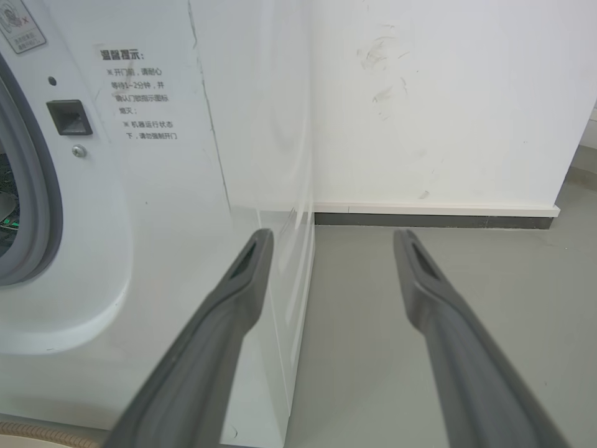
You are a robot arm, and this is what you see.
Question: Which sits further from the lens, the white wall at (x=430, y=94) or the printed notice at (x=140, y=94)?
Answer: The white wall.

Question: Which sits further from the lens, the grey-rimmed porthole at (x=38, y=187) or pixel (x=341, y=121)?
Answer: Pixel (x=341, y=121).

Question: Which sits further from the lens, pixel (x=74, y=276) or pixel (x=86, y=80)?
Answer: Pixel (x=74, y=276).

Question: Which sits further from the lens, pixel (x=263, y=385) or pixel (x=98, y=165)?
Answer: Pixel (x=263, y=385).

